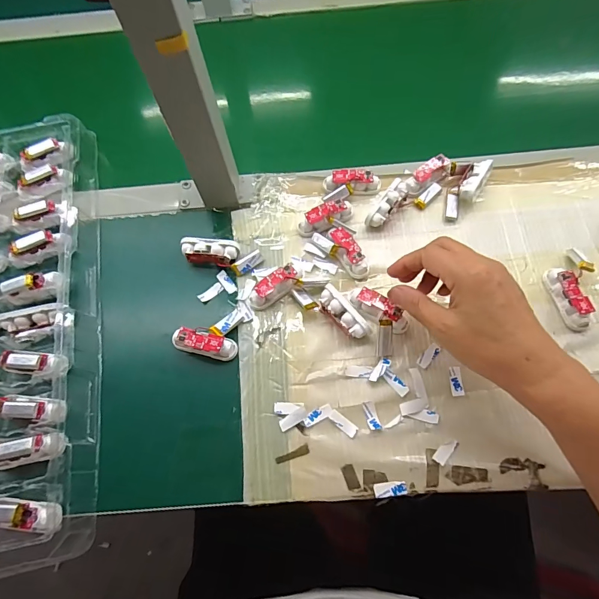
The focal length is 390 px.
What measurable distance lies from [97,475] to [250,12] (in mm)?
634

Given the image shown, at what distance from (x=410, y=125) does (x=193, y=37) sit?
1.149m

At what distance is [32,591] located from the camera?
88.0cm

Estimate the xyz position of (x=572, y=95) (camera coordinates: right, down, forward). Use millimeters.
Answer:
(755, -563, 1064)

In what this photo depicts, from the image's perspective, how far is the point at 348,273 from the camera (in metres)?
0.396

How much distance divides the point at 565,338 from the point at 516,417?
92 millimetres

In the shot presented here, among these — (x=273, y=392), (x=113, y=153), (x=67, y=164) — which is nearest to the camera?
(x=273, y=392)

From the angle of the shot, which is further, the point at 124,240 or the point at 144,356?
the point at 124,240

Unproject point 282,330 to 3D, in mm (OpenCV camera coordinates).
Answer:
(-17, 31, 374)

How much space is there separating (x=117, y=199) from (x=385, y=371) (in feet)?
1.171

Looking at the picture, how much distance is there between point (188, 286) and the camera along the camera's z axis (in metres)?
0.405

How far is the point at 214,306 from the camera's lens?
1.293 feet

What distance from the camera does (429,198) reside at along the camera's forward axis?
41.7 centimetres

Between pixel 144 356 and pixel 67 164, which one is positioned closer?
pixel 144 356

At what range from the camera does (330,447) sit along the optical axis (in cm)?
33.0

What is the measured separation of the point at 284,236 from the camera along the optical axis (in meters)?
0.418

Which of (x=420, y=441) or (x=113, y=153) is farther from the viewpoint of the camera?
(x=113, y=153)

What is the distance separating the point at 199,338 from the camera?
357 millimetres

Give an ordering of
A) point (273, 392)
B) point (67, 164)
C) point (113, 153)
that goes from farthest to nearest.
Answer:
1. point (113, 153)
2. point (67, 164)
3. point (273, 392)

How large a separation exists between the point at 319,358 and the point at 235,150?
58.7cm

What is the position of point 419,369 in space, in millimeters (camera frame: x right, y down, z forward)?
(110, 64, 352)

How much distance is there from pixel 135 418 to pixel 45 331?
121 millimetres

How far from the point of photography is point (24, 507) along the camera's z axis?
0.984 feet
